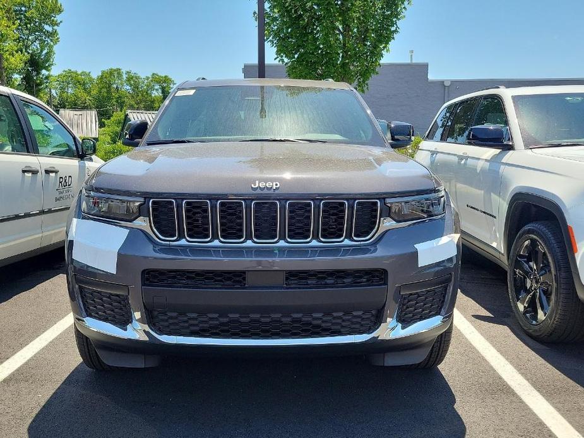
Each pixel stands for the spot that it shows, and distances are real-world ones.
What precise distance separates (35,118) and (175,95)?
205 centimetres

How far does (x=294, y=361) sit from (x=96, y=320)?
1.32m

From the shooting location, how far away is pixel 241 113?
410 cm

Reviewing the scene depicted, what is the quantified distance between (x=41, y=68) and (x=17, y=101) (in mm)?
55112

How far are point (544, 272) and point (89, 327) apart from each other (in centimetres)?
298

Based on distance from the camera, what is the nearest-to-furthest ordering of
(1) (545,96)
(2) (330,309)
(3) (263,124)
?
(2) (330,309)
(3) (263,124)
(1) (545,96)

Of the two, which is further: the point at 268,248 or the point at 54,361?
the point at 54,361

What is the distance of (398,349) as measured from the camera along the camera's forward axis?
2797 millimetres

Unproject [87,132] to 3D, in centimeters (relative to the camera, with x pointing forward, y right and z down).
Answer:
(5828, -2072, -873)

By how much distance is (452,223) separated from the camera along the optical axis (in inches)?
115

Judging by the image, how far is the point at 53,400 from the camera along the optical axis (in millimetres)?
3123

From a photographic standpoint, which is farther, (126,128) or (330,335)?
(126,128)

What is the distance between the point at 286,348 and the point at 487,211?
303cm

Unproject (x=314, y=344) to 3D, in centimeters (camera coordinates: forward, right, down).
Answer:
(267, 10, 58)

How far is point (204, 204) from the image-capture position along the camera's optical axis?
8.75ft

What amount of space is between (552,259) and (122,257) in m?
2.77

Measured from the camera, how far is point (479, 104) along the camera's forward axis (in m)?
5.87

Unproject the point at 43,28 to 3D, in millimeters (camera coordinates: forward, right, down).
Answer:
(52531, -22706, -17375)

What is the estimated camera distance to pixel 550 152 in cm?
429

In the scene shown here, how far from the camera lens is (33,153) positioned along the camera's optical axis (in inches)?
210

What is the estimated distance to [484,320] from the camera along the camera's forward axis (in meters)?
4.58

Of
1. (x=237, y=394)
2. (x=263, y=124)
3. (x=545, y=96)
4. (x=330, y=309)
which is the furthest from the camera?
(x=545, y=96)
